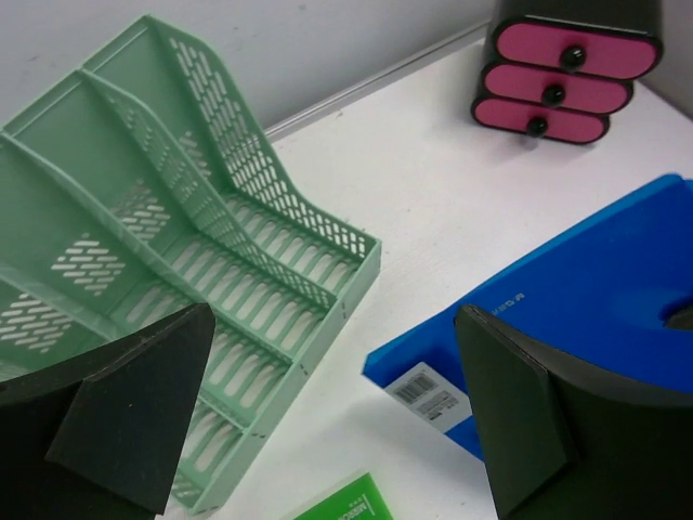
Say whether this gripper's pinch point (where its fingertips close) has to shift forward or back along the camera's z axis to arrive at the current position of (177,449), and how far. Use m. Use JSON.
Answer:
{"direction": "back", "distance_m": 0.031}

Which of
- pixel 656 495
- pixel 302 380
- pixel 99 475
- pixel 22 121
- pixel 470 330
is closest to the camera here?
pixel 656 495

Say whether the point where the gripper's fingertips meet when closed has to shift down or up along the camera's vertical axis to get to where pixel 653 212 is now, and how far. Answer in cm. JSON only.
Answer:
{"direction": "up", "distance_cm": 4.5}

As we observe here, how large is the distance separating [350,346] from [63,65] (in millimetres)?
462

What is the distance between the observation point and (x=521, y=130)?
638mm

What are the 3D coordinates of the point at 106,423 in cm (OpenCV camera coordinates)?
(-4.9, 3.2, 8.5)

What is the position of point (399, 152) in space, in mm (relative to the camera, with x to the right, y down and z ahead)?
(75, -171, 639)

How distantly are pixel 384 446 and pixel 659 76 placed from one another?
0.76 metres

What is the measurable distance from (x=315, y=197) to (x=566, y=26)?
37.4 cm

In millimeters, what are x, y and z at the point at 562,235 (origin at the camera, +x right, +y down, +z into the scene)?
(126, -18, 248)

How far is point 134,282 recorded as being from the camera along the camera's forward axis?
1.763 ft

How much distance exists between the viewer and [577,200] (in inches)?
23.37

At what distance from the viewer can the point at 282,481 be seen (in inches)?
17.81

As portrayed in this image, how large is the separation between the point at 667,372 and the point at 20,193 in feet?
1.77

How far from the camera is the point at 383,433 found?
1.545 ft

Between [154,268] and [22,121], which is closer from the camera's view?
[22,121]

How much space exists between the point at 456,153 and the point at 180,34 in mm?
410

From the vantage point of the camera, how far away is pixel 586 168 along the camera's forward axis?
0.62 m

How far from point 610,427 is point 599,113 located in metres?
0.64

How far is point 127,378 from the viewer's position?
9.3 centimetres

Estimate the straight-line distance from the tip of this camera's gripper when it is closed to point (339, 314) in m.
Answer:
0.32

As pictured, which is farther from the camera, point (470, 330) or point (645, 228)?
point (645, 228)

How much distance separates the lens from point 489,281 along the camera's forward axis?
0.27 meters

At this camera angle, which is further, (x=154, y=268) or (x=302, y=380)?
(x=154, y=268)

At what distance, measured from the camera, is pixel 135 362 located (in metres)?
0.10

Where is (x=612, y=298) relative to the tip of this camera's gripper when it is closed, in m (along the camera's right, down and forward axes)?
(0.175, 0.005, 0.121)

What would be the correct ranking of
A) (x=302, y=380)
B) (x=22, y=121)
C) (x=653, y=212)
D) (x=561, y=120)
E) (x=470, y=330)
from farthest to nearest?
(x=561, y=120), (x=302, y=380), (x=22, y=121), (x=653, y=212), (x=470, y=330)
